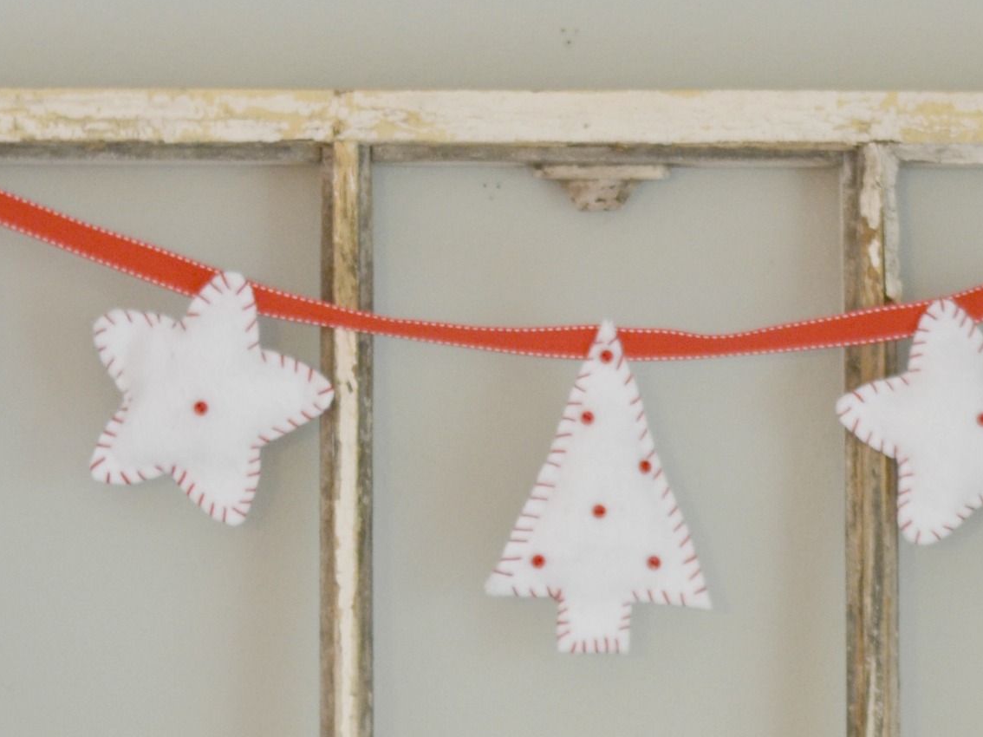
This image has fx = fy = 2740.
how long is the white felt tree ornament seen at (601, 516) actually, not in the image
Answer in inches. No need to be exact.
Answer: 6 inches.
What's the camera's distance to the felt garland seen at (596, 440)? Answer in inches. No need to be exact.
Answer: 47 inches.
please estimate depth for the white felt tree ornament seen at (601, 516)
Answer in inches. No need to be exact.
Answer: 47 inches.
